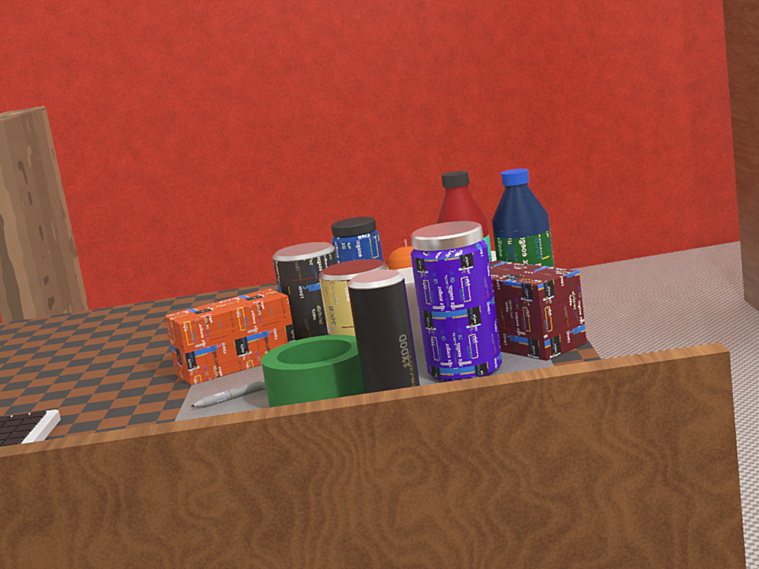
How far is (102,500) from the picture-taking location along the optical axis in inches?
29.65

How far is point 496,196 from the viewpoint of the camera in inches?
188.82

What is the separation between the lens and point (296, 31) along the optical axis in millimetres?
4569

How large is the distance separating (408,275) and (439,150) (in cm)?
343.6

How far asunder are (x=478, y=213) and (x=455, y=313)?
0.184m

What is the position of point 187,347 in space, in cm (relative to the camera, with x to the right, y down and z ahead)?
(-20.9, 6.9, 127.1)

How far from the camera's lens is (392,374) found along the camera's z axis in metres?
1.067

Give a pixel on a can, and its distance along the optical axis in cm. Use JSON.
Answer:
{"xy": [383, 330], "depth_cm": 105.7}

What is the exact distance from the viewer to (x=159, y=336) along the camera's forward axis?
1504 mm

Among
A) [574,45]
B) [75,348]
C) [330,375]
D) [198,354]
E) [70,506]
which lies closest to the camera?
[70,506]

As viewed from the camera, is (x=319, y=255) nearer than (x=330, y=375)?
No

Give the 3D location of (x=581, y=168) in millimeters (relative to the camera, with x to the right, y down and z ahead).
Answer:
(835, -479, 4804)

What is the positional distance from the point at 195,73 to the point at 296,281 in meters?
3.395

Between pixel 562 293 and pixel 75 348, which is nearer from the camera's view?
pixel 562 293

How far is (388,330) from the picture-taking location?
3.469ft

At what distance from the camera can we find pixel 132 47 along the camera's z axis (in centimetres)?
452.2

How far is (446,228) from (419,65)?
3.584m

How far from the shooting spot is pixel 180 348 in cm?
128.2
